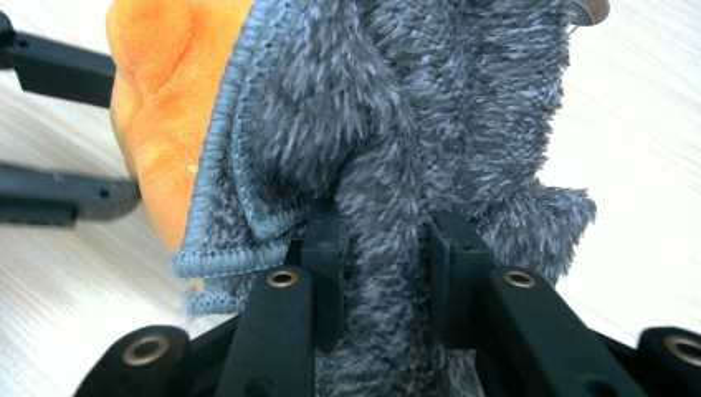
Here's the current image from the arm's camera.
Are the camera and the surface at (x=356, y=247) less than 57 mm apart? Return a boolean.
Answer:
False
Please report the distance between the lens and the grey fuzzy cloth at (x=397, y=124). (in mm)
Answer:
84 mm.
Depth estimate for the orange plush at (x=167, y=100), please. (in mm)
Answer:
102 mm.
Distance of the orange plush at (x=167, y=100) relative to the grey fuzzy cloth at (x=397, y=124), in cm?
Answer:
7 cm.
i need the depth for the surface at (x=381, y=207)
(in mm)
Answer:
84 mm.
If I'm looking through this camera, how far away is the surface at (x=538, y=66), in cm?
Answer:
9 cm.
